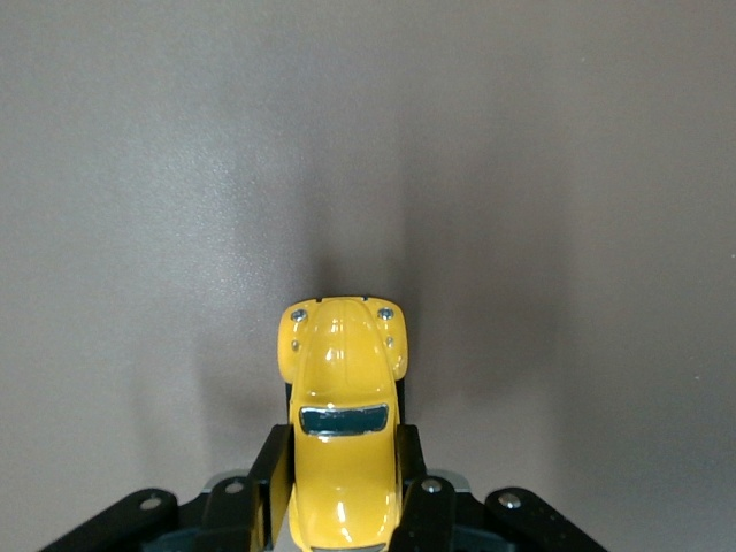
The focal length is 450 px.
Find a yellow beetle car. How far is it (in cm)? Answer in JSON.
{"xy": [343, 350], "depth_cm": 15.0}
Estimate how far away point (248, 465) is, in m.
0.180
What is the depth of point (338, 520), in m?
0.144
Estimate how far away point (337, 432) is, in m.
0.145
